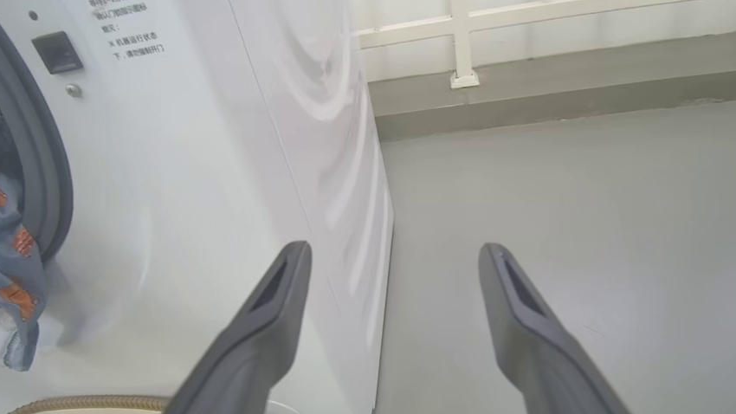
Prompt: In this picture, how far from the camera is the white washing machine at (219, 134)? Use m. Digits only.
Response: 0.251

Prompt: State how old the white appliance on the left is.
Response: Can't tell from the photo.

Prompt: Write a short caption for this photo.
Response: Gripper beside a white front-loading washing machine

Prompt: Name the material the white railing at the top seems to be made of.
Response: Painted metal

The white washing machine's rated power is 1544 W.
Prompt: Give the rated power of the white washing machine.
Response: 1544 W

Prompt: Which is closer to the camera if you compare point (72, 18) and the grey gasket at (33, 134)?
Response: point (72, 18)

